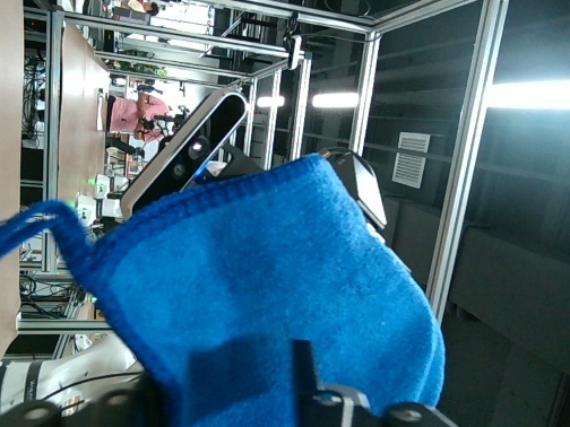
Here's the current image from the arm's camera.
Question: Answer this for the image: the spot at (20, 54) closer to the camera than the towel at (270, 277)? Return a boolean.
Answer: False

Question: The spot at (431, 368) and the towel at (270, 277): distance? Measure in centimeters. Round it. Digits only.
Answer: 7

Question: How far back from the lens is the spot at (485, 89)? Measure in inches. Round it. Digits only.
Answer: 40

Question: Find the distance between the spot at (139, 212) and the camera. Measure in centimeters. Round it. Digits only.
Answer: 12

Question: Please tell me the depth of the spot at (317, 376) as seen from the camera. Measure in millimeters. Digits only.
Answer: 128

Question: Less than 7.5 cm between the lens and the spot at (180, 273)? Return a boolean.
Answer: False

